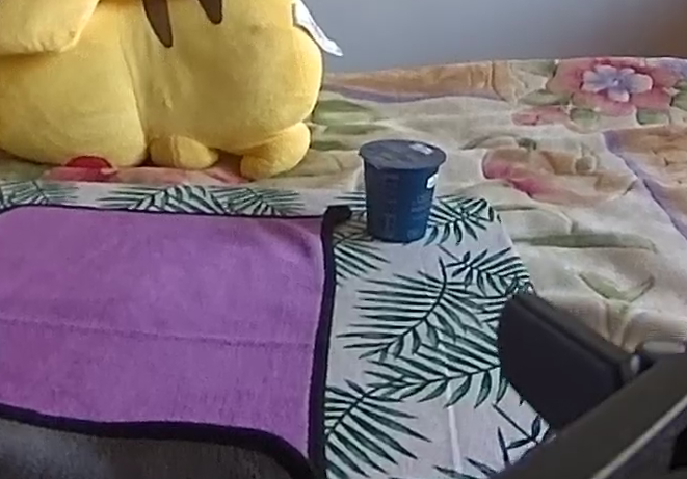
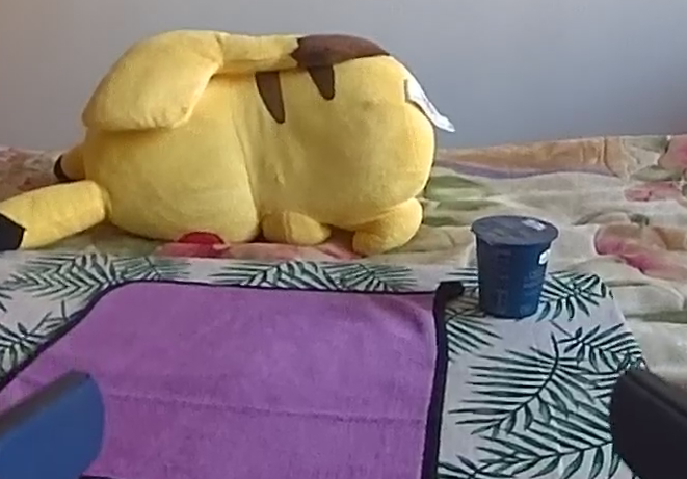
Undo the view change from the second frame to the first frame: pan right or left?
Left.
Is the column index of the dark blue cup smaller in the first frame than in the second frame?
Yes.
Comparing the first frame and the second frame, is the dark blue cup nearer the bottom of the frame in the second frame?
Yes.
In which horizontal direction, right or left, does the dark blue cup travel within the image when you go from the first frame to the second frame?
Right.
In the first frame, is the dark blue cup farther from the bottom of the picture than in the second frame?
Yes.
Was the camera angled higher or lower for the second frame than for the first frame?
Higher.
